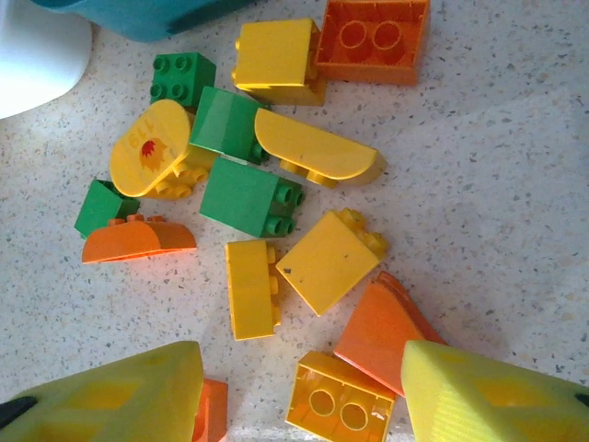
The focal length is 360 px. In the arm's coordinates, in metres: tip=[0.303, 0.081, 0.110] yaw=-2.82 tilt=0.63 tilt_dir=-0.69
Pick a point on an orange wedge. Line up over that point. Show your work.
Orange wedge: pixel (382, 327)
Going straight down, the gripper lands at: (358, 313)
Offset right in the picture ≈ 0.010 m
Offset up in the picture ≈ -0.005 m
Picture right, in the arm's axes = (cos(yaw), sin(yaw)) = (cos(-2.82), sin(-2.82)) = (-0.949, -0.316)
Picture up, in the arm's axes = (-sin(yaw), cos(yaw)) = (0.316, -0.949)
Move = offset right × picture right + offset up × picture up = 0.010 × (-0.949, -0.316) + (-0.005) × (0.316, -0.949) = (-0.011, 0.002) m
Target = tip + move = (0.303, 0.081) + (-0.011, 0.002) = (0.292, 0.083) m
Distance to move = √((-0.011)² + 0.002²) = 0.011 m
Lined up already (within 0.02 m)? 0.011 < 0.02, so yes
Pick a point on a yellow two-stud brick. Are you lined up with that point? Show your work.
Yellow two-stud brick: pixel (336, 405)
Going straight down, the gripper lands at: (358, 313)
Offset right in the picture ≈ -0.014 m
Offset up in the picture ≈ -0.046 m
Picture right, in the arm's axes = (cos(yaw), sin(yaw)) = (cos(-2.82), sin(-2.82)) = (-0.949, -0.316)
Picture up, in the arm's axes = (-sin(yaw), cos(yaw)) = (0.316, -0.949)
Move = offset right × picture right + offset up × picture up = -0.014 × (-0.949, -0.316) + (-0.046) × (0.316, -0.949) = (-0.001, 0.048) m
Target = tip + move = (0.303, 0.081) + (-0.001, 0.048) = (0.302, 0.129) m
Distance to move = √((-0.001)² + 0.048²) = 0.048 m
Lined up (within 0.02 m)? 0.048 ≥ 0.02, so no
